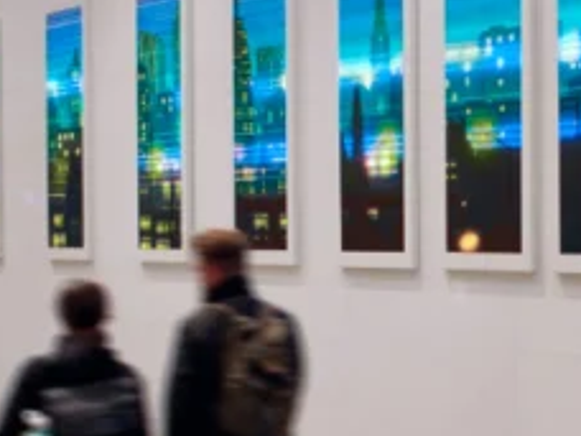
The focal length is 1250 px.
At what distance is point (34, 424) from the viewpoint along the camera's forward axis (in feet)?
12.6

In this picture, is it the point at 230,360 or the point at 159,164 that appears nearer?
the point at 230,360

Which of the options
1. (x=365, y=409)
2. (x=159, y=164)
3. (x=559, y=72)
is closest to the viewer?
(x=559, y=72)

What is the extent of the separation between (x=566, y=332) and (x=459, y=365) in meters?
0.85

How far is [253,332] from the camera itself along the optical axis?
4190 mm

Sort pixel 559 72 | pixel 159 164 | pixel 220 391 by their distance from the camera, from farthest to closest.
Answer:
pixel 159 164, pixel 559 72, pixel 220 391

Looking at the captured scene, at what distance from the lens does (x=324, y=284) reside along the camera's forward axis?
324 inches

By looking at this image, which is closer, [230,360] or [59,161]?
[230,360]

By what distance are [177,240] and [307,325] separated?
59.7 inches

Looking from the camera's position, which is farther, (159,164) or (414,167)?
(159,164)

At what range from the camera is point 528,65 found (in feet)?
22.1

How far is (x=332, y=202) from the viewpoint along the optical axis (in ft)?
26.6

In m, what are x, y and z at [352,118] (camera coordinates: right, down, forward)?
(0.39, -0.62, 7.90)

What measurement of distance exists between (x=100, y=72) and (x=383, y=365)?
3.94m

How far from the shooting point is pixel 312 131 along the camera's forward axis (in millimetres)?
8271

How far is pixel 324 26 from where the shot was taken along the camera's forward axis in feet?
26.8

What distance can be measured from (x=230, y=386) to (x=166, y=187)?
5518 millimetres

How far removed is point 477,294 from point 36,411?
3783 millimetres

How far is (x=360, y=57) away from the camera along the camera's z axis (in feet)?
25.7

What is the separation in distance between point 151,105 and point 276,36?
5.17ft

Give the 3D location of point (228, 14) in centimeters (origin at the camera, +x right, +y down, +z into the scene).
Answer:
(-42, -143, 896)

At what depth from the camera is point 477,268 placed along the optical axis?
7080 mm

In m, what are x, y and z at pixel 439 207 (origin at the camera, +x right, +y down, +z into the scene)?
(0.87, -0.06, 7.35)
